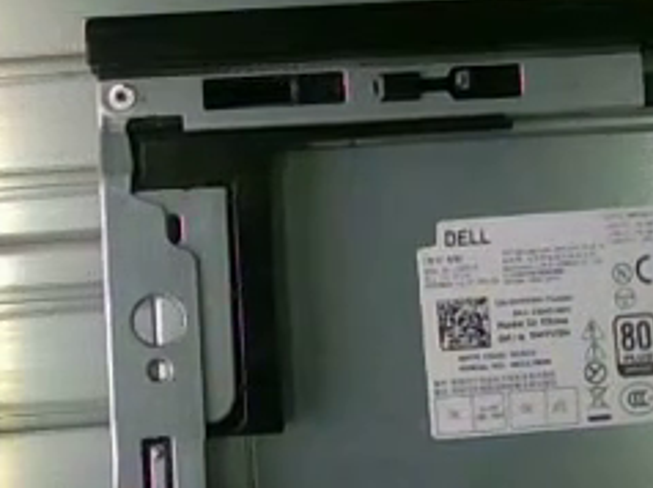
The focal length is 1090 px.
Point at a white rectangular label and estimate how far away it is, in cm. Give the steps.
Location: (613, 316)
Opposite edges: (607, 211), (625, 424)
Size in pixels = sqrt((625 - 607)**2 + (424 - 211)**2) = 214 px
Actual size ~ 4.2 cm
Depth = focal length * actual size / size in pixels = 1090 * 4.2 / 214 = 21.4 cm
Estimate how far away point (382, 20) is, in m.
0.205
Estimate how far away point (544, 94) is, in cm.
20.6
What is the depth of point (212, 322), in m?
0.199
